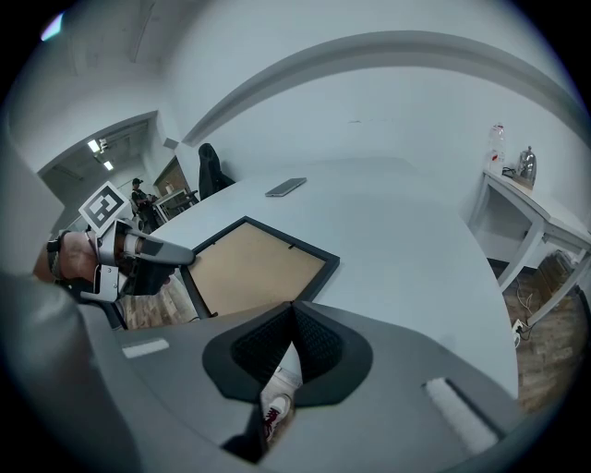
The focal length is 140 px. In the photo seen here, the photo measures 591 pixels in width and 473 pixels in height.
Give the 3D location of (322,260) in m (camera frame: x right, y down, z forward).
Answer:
(0.030, 0.030, 0.155)

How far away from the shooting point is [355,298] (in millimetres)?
127

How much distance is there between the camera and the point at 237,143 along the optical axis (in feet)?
3.976

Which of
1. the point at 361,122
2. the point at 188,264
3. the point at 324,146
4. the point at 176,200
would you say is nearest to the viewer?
the point at 188,264

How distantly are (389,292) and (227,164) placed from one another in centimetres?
183.8

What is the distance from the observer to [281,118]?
0.884 meters

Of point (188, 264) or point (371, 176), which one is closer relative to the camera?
point (188, 264)

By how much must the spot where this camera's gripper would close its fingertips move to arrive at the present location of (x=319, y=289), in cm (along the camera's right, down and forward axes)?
(3.1, 0.5, 3.4)

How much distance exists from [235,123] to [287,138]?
611mm

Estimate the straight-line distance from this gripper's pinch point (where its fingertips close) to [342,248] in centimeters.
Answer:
11.3

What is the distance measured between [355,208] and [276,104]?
3.647ft

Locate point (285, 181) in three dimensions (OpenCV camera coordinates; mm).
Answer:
(-39, -203, 518)

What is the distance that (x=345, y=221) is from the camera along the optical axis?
241mm

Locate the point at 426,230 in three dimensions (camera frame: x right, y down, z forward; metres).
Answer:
(0.206, -0.006, 0.174)

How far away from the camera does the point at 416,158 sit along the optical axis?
0.623 metres

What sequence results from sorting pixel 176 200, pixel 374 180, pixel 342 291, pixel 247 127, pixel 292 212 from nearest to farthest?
pixel 342 291, pixel 292 212, pixel 374 180, pixel 247 127, pixel 176 200

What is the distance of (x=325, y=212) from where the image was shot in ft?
0.928

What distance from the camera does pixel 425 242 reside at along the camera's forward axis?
0.515ft

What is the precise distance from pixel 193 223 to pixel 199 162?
2.017 meters

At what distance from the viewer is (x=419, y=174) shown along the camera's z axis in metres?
0.386

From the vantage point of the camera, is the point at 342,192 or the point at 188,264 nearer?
the point at 188,264

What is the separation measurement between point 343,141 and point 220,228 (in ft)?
2.988

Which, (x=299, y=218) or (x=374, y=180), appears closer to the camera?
(x=299, y=218)

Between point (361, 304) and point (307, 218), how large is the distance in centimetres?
18.9

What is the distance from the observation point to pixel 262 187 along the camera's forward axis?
553mm

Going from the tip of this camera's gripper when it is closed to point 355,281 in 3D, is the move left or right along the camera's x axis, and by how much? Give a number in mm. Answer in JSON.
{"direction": "right", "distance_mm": 72}
